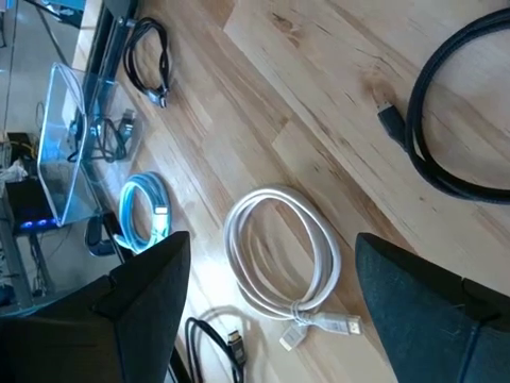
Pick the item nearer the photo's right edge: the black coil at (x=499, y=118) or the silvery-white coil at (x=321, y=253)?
the black coil

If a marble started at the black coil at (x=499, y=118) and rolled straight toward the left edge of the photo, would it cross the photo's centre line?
yes

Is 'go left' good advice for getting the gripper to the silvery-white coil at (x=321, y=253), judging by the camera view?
no

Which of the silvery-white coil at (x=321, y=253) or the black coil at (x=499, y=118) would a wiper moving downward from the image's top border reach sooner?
the black coil

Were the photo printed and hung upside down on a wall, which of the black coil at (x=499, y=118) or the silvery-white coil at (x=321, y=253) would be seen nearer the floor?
the black coil

